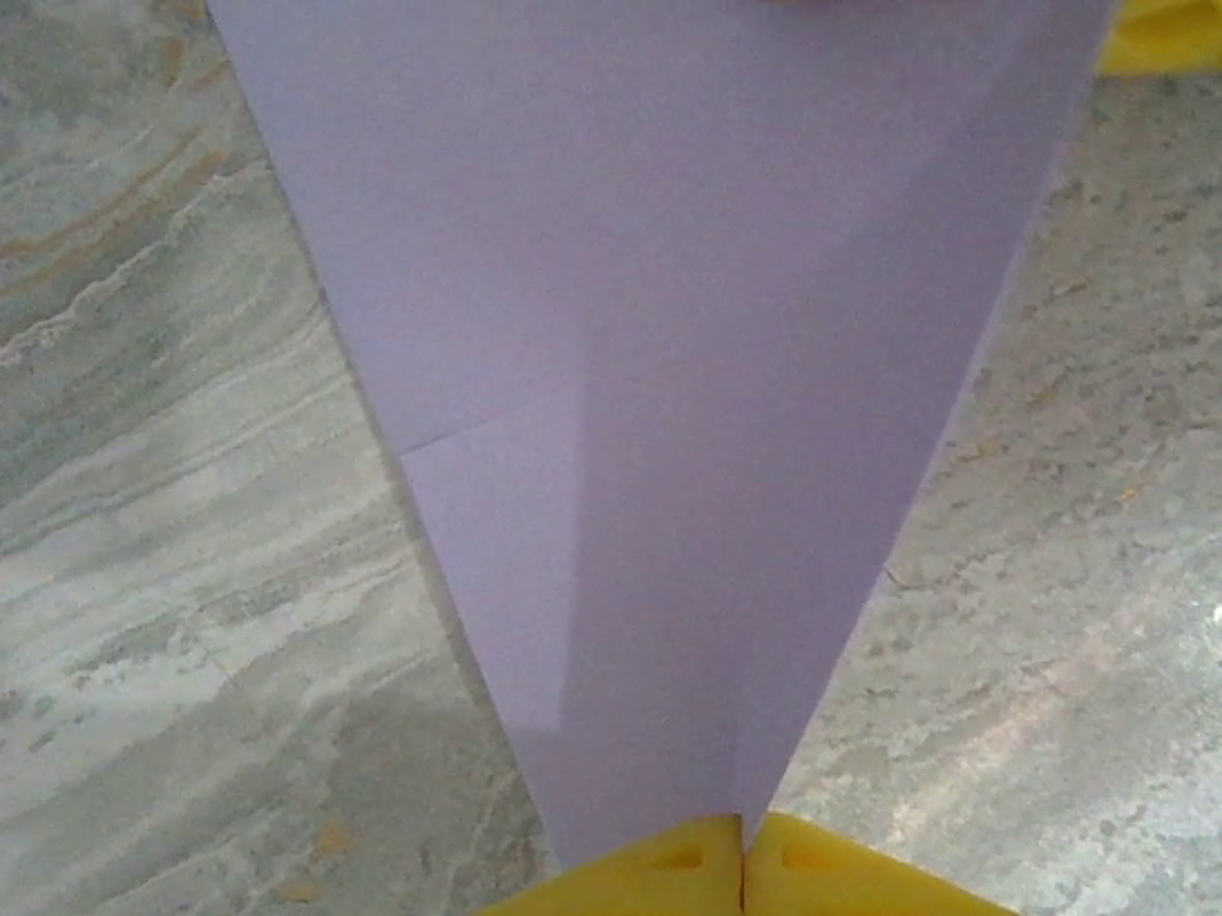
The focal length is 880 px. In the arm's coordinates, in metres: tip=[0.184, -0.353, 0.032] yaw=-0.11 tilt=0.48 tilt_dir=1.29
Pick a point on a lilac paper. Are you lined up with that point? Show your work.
Lilac paper: at (662, 258)
Where the gripper would land: (727, 823)
Gap right in the picture: about -0.008 m
Gap up in the picture: about 0.069 m
Picture right, in the arm's axes = (cos(yaw), sin(yaw)) = (cos(-0.11), sin(-0.11)) = (0.994, -0.110)
Picture up, in the arm's axes = (-sin(yaw), cos(yaw)) = (0.110, 0.994)
Move = gap right * picture right + gap up * picture up = -0.008 * (0.994, -0.110) + 0.069 * (0.110, 0.994) = (0.000, 0.069) m
New position = tip + move = (0.184, -0.353) + (0.000, 0.069) = (0.184, -0.284) m
Length of the move = sqrt(0.000^2 + 0.069^2) = 0.069 m
Lined up (within 0.02 m)? 0.069 >= 0.02, so no
